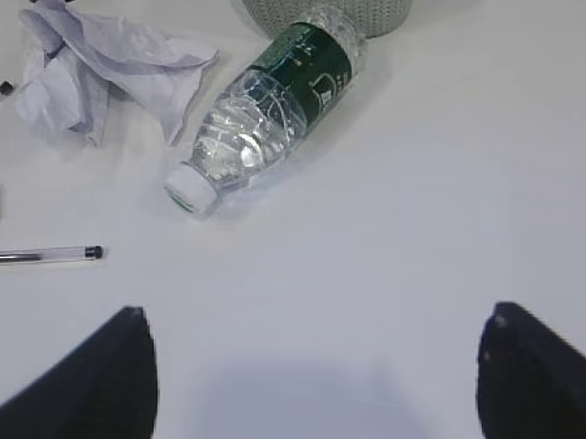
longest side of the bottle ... 17.6 centimeters.
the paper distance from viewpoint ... 45.2 centimeters.
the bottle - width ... 6.1 centimeters.
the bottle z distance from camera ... 41.3 centimeters.
